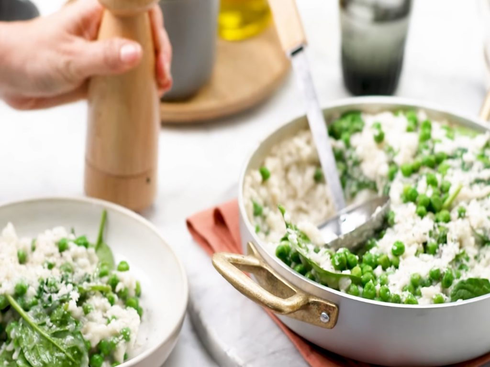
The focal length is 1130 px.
**Need depth of the spinach leaf near x=305, y=253 from the camera.
(A) 169.9 centimetres
(B) 89.7 centimetres**
(B)

**What's the as-the-crow-flies distance from point x=243, y=34 to the spinach leaf near x=305, y=253?
(A) 99.4 centimetres
(B) 44.8 centimetres
(C) 148.0 centimetres
(D) 66.7 centimetres**
(B)

**Compute the norm of the vector from point x=364, y=88 to the spoon bowl near x=355, y=224.
(A) 27.1 centimetres
(B) 104.9 centimetres
(C) 53.3 centimetres**
(A)

